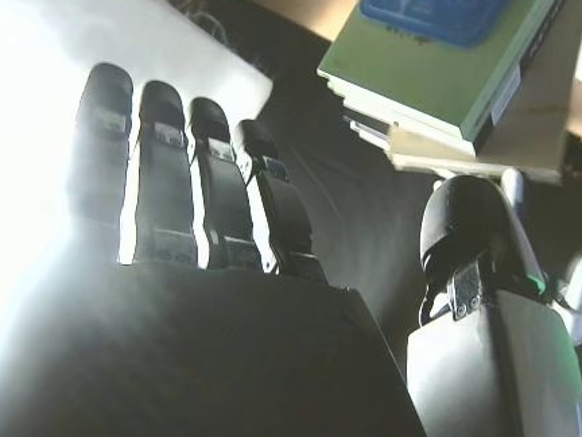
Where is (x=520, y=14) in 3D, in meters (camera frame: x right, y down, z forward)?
(0.197, -0.175, 0.376)

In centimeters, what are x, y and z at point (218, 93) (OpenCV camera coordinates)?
(-13.7, -23.7, 86.7)

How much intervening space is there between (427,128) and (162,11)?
0.492 m

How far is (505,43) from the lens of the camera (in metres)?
0.379

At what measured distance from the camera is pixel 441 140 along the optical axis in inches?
17.77

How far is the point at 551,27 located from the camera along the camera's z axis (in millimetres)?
432

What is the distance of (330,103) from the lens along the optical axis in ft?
3.326

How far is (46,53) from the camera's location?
63.7 centimetres

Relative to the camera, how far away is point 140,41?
720mm

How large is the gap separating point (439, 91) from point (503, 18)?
80 mm

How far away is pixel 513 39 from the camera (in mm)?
377

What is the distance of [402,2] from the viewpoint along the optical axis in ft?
1.367

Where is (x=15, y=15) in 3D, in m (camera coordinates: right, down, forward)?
(-0.356, -0.262, 0.589)

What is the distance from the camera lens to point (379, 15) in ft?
1.392
